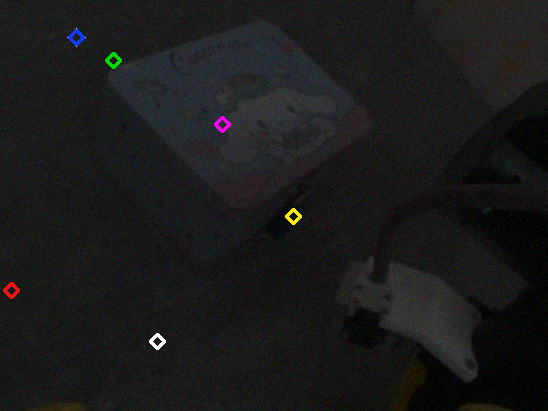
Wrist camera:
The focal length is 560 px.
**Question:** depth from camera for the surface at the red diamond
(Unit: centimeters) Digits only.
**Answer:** 31.6

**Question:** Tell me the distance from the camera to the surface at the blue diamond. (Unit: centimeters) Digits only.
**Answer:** 46.8

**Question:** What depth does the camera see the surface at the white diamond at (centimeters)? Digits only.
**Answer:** 33.5

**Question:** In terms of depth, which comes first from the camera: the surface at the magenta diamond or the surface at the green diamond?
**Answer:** surface at the magenta diamond

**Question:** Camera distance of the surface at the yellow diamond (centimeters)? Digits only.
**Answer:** 41.5

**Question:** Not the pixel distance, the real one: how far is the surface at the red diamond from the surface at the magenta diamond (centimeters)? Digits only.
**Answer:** 16.3

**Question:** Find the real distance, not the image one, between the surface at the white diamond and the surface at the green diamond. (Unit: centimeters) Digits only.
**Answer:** 25.4

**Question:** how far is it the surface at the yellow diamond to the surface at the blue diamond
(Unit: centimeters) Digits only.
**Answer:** 24.0

